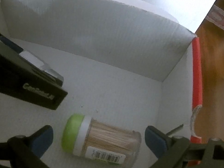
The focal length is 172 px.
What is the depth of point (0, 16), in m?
0.219
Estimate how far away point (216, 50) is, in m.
1.526
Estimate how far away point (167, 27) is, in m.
0.182
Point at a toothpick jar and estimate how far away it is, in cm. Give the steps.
Position in the image: (101, 142)
Edges: (95, 160), (106, 124)
Apparent size = √((106 − 95)² + (160 − 124)²) = 38 px
Physical size ≈ 4.0 cm
Depth = focal length × physical size ÷ apparent size = 172 × 4.0 ÷ 38 = 18.1 cm
